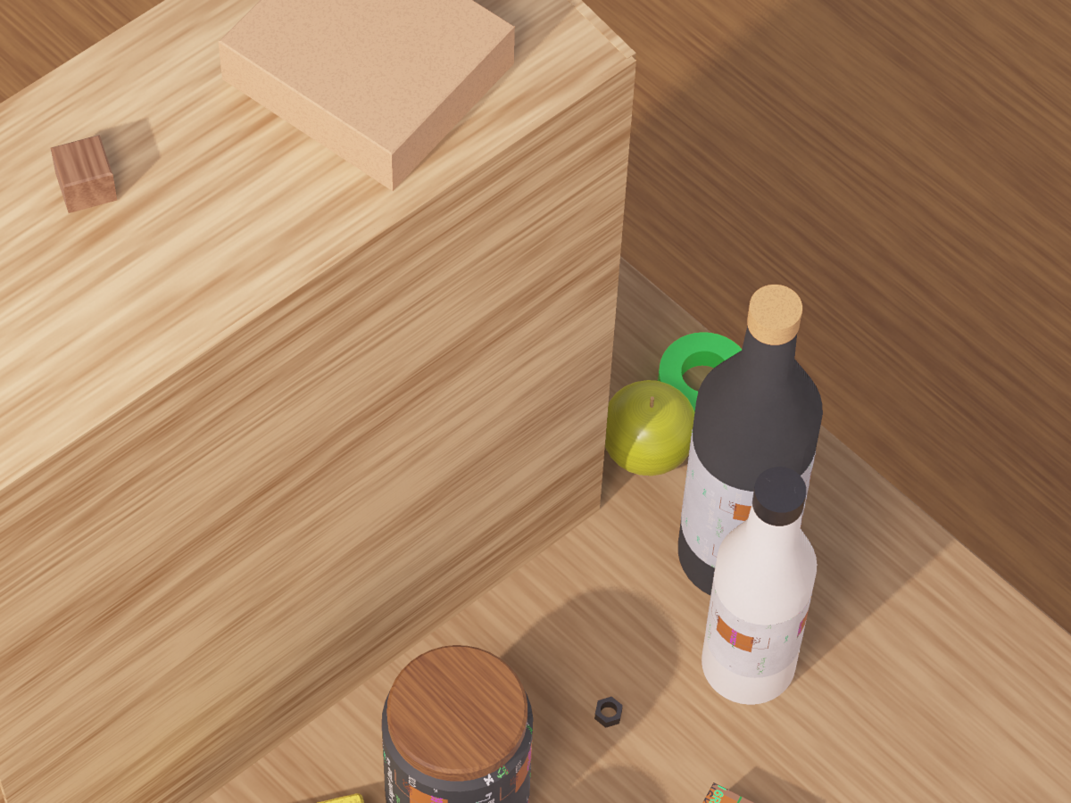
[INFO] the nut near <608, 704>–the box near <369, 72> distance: 0.6 meters.
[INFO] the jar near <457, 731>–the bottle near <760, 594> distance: 0.2 meters.
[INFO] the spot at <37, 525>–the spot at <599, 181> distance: 0.4 meters.
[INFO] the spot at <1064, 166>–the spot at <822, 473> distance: 1.2 meters.
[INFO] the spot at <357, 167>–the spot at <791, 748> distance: 0.6 meters.
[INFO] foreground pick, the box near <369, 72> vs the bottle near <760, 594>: The box.
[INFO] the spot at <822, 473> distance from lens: 2.1 meters.
